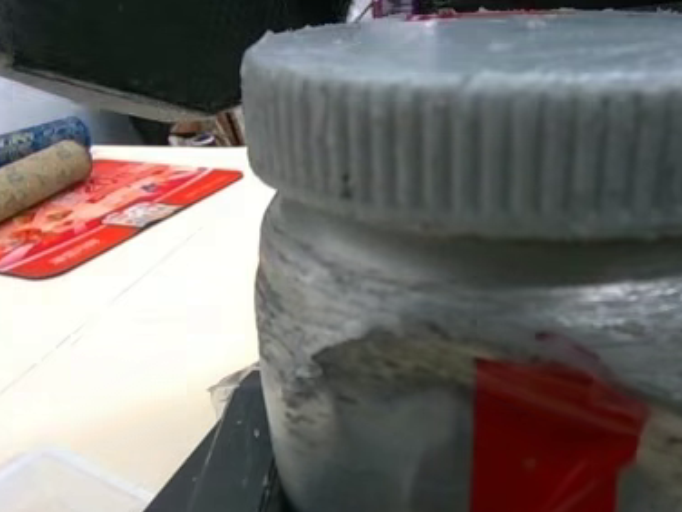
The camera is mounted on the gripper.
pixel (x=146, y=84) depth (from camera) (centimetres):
7.1
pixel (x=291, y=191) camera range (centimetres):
5.7
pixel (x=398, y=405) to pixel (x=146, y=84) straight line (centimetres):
3.9
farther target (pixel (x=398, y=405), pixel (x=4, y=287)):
pixel (x=4, y=287)
